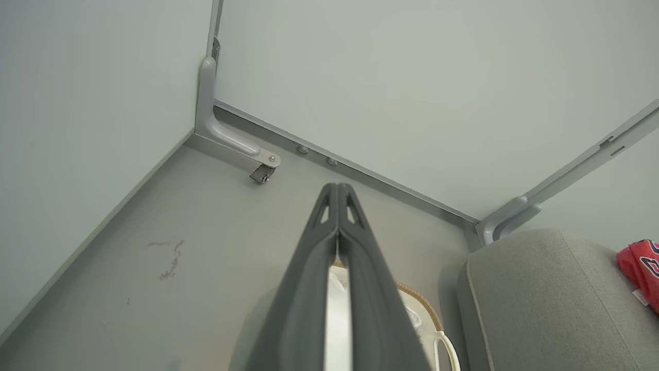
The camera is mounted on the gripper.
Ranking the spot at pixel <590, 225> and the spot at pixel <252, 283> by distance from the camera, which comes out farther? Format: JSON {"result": "spot at pixel <590, 225>"}
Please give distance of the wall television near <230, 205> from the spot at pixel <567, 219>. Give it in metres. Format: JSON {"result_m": null}
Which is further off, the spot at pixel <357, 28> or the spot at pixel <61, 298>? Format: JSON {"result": "spot at pixel <357, 28>"}
